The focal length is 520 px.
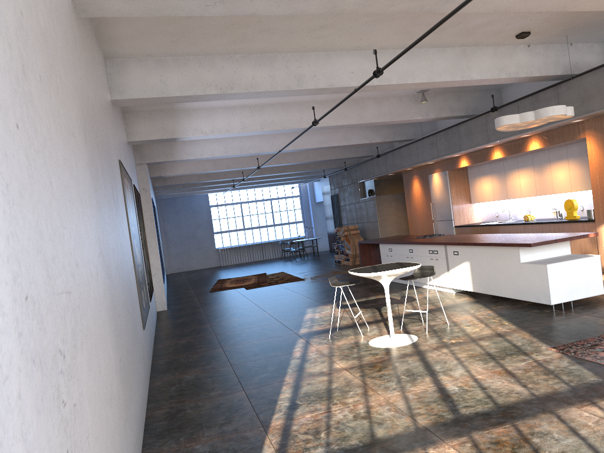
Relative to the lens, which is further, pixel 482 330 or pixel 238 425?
pixel 482 330

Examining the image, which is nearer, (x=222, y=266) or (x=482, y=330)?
(x=482, y=330)

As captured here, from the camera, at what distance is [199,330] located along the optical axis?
9126mm

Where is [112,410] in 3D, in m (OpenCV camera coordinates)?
(-1.19, 0.98, 2.95)

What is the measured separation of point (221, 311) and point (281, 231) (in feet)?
51.5

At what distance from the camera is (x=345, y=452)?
3.70m

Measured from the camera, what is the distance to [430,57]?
7782mm

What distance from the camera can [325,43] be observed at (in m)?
6.98

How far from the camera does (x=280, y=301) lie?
37.3 ft

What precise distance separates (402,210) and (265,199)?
36.4 feet

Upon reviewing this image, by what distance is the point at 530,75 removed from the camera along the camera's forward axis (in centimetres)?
830

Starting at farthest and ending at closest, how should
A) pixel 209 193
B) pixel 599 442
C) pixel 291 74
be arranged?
pixel 209 193
pixel 291 74
pixel 599 442

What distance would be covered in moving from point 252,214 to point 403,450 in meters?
23.0

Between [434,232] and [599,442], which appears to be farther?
[434,232]

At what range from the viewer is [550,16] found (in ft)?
23.1

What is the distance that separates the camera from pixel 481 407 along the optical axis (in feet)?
13.7

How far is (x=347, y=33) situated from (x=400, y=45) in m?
1.11

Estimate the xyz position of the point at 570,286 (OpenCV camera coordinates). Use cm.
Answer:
(335, 67, 711)

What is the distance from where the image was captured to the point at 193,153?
489 inches

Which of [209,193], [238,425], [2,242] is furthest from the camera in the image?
[209,193]

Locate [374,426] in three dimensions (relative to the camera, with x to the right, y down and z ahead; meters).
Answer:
(0.40, 1.47, 4.07)

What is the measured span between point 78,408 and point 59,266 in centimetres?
56

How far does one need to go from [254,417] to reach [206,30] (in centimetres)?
426
